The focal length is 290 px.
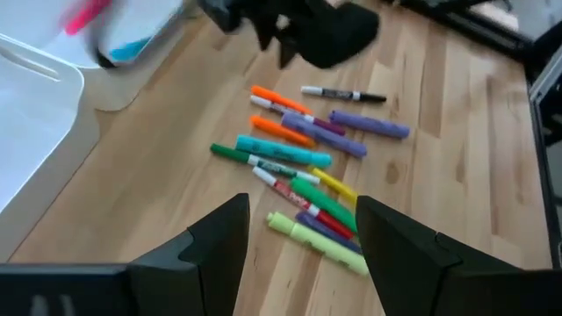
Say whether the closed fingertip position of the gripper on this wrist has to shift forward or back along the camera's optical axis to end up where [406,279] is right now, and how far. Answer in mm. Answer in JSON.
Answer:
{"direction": "back", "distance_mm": 36}

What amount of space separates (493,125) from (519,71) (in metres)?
0.20

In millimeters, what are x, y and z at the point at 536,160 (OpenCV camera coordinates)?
(429, -1, 475)

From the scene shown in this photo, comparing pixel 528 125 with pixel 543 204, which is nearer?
pixel 543 204

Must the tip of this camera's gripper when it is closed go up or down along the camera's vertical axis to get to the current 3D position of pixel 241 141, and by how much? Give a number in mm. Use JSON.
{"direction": "up", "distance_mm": 42}

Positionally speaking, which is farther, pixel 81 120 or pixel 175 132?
pixel 175 132

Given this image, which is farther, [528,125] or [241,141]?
[528,125]

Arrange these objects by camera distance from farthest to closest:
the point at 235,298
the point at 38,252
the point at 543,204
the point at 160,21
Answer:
1. the point at 543,204
2. the point at 160,21
3. the point at 38,252
4. the point at 235,298

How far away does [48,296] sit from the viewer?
3.5 centimetres

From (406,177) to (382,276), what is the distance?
1.104 feet

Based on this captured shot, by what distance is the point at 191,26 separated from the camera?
419 millimetres

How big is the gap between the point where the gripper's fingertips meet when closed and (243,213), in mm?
31

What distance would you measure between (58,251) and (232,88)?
262 mm

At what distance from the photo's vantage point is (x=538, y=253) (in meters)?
0.39

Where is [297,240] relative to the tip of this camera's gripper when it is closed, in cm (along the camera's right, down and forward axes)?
(0.6, 6.8, 20.2)

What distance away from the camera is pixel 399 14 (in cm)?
56.8

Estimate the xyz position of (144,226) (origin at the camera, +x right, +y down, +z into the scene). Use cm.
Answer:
(-13.9, 6.6, 28.5)

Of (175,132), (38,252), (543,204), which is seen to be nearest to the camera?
(38,252)

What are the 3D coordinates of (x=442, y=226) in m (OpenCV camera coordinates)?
(0.209, 0.086, 0.371)

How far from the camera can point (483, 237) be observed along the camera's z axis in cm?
37.9

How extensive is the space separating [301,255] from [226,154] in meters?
0.14

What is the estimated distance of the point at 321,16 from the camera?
235 millimetres

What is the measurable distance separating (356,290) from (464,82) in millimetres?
441

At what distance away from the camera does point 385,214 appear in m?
0.09

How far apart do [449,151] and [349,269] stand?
10.06 inches

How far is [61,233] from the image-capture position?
0.27 meters

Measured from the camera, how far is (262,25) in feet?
1.00
